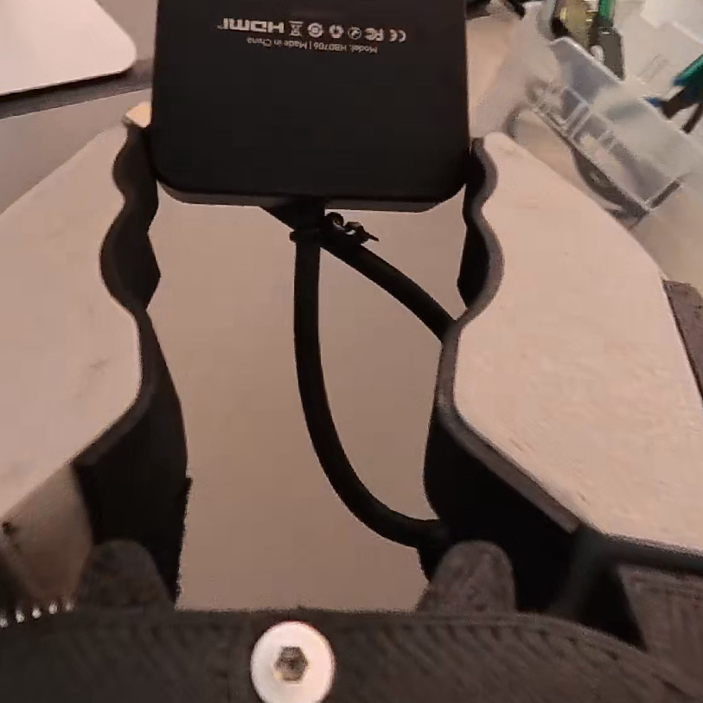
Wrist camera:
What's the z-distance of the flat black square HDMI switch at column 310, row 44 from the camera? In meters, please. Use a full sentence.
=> The depth of the flat black square HDMI switch at column 310, row 44 is 0.120 m.
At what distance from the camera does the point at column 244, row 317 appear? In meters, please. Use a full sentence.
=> The depth of the point at column 244, row 317 is 0.311 m.
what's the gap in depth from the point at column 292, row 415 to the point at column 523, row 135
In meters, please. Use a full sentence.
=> The distance from the camera to the point at column 523, row 135 exceeds that to the point at column 292, row 415 by 0.171 m.
